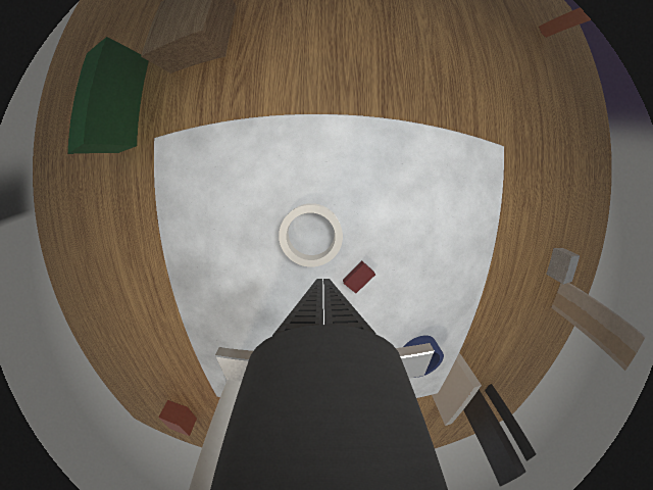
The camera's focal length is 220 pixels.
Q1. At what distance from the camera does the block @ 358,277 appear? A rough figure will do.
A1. approx. 361 mm

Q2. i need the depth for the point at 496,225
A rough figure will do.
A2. approx. 357 mm

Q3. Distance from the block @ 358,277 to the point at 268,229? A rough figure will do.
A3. approx. 171 mm

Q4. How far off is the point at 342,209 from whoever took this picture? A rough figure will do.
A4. approx. 344 mm

